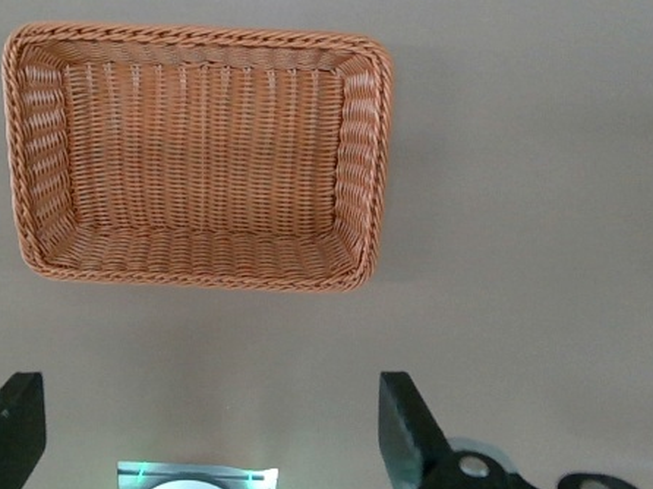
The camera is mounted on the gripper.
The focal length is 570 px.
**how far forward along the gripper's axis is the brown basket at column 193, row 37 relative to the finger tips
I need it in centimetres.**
32.7

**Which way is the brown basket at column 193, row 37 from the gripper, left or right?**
left

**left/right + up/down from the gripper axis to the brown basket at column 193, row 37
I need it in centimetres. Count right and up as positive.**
-3.7, 14.6

